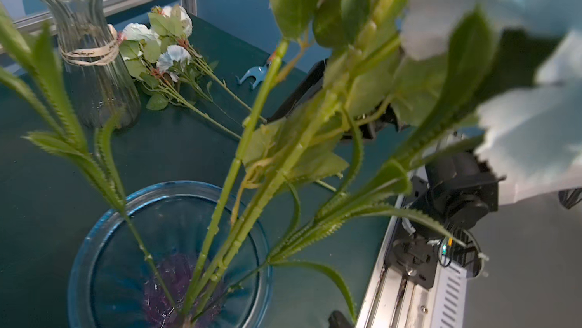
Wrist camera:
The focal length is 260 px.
Is the vase located at column 102, row 90 left or right of the gripper, and by how much, in centimeters?
24 cm to the left

how much further forward from the gripper tips to the vase located at column 102, row 90
Report lengths in centimeters.
roughly 34 cm

